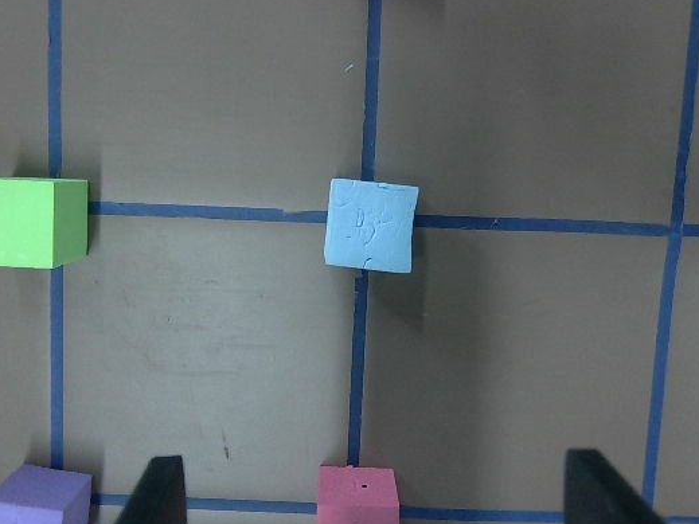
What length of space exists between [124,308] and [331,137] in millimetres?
229

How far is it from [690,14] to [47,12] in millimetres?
522

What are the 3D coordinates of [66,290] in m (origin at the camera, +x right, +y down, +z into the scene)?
(-0.243, 0.025, 0.526)

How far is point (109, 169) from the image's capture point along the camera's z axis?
512 millimetres

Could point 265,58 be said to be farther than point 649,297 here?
No

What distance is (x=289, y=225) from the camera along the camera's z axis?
0.522m

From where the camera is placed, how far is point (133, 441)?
545 millimetres

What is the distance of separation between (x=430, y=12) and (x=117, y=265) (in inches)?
13.18

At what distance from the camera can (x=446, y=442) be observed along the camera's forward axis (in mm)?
548

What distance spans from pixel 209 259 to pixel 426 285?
0.186m

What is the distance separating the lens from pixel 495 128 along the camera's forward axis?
512 mm

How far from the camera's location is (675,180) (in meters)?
0.521

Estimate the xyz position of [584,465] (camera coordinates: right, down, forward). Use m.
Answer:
(0.051, 0.044, 0.139)

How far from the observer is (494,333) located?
53.6 cm

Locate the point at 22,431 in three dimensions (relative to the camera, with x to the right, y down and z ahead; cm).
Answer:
(-28.9, 15.0, 54.2)

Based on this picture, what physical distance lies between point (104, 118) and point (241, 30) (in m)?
0.136

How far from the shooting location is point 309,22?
499mm

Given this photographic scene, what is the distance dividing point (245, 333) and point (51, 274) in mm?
173

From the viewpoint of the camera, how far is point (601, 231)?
0.526 metres

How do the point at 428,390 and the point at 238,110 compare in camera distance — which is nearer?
the point at 238,110
